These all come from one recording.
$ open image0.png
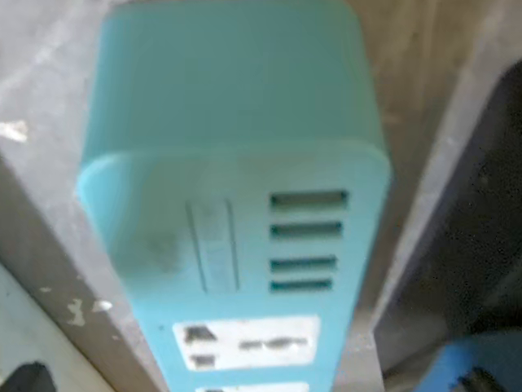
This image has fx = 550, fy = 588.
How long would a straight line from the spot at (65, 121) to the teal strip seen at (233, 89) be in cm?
Approximately 4.8 centimetres.
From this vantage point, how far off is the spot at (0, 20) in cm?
Roughly 8.7 centimetres from the viewpoint.
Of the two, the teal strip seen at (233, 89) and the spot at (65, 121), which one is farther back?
Probably the spot at (65, 121).
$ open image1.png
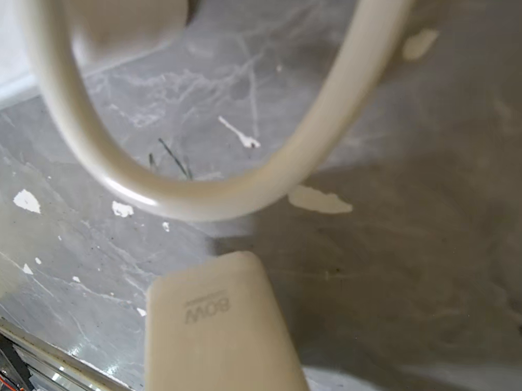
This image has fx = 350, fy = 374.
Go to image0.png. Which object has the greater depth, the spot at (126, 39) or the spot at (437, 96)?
The more distant is the spot at (437, 96).
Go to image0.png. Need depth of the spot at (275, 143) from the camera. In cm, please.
7.8 centimetres, roughly.
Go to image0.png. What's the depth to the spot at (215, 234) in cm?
9.5 centimetres or so.
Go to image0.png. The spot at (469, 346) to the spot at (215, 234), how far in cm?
Roughly 7.2 centimetres.
